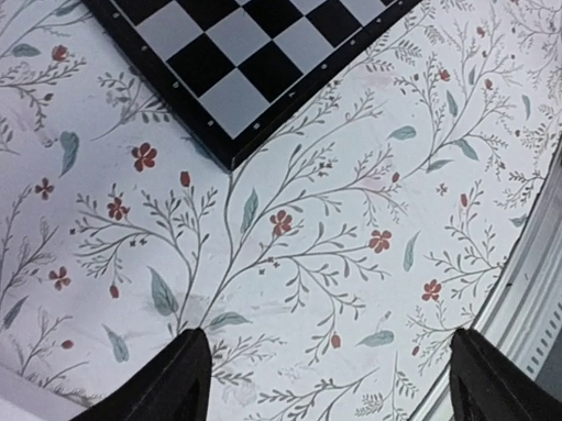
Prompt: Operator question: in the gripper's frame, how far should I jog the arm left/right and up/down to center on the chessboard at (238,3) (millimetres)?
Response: Go 61 mm left and 82 mm up.

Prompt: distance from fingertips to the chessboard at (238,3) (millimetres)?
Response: roughly 215 mm

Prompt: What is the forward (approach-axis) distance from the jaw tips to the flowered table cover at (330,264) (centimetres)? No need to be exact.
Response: That'd be 13 cm.

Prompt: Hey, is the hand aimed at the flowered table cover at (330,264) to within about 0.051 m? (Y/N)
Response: N

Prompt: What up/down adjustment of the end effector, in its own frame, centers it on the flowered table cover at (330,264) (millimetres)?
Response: Shift 81 mm down.

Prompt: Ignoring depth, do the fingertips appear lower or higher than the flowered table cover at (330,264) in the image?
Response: In the image, the fingertips appear lower than the flowered table cover at (330,264).

